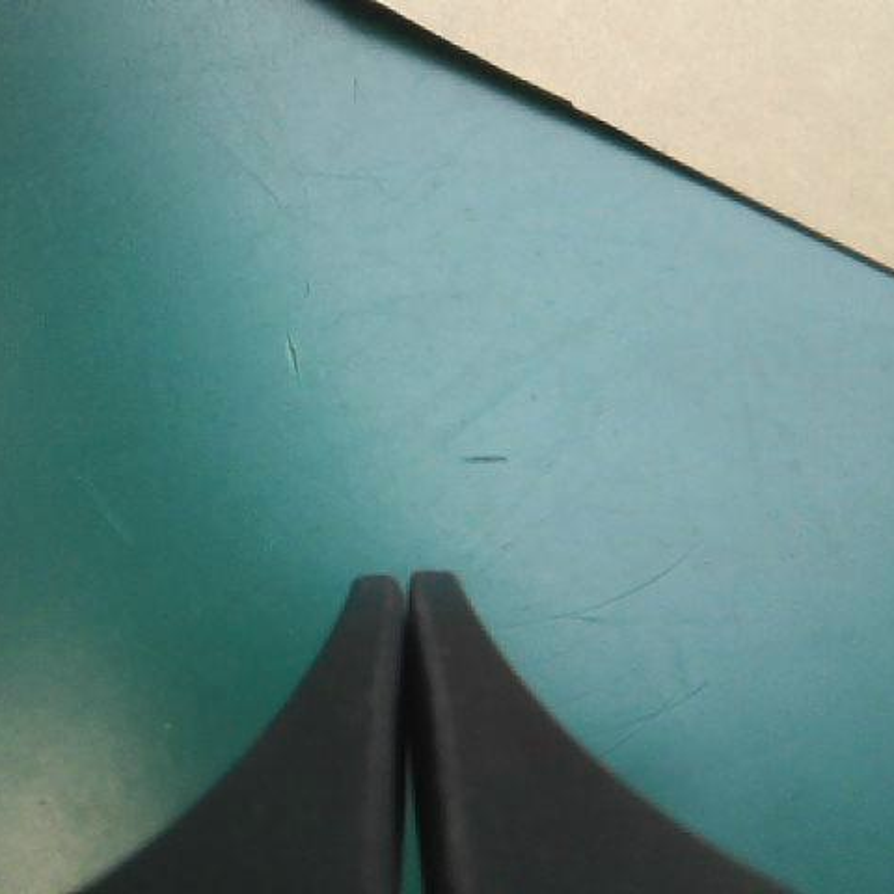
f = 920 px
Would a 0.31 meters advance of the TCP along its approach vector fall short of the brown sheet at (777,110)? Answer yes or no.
no

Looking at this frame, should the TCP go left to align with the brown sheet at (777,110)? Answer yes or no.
no

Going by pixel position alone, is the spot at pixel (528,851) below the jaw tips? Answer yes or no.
yes

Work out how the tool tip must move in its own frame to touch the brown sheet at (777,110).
right: 0.090 meters, then up: 0.058 meters, then forward: 0.131 meters

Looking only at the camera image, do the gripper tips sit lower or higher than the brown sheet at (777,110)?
lower

